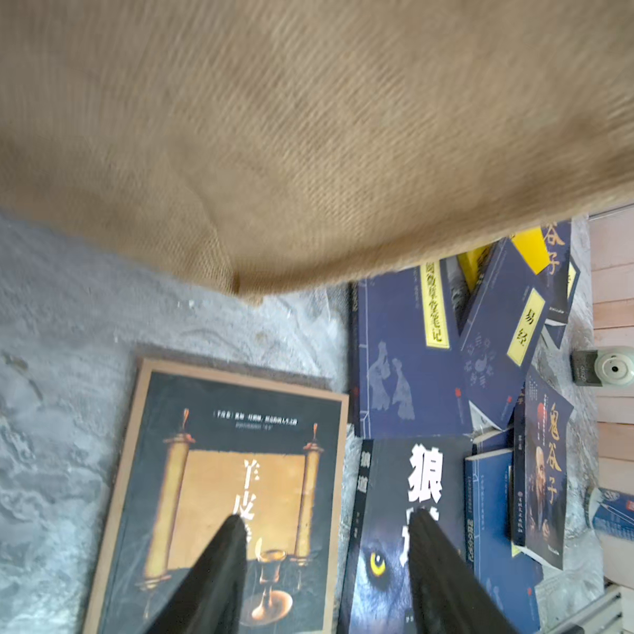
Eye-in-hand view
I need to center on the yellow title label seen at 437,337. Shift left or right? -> Right
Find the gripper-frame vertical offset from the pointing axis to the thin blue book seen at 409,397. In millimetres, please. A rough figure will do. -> 106 mm down
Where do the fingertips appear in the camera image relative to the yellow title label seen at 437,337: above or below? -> Below
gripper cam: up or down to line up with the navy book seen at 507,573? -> Down
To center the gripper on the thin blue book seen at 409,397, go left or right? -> Right
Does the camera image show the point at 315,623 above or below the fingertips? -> Below
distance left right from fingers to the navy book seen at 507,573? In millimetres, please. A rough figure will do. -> 195 mm to the right
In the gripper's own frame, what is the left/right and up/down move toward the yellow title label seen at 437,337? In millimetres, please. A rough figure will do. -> 108 mm to the right, 81 mm down
